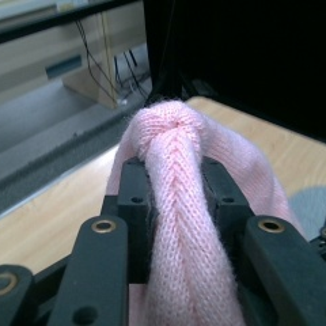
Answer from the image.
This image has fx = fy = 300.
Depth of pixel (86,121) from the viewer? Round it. 174 centimetres
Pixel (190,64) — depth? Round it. 165 centimetres
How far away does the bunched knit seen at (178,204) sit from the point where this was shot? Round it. 9 centimetres
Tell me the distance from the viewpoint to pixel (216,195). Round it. 9 centimetres
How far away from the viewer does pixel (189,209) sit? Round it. 8 centimetres
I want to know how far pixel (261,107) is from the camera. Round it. 150 centimetres
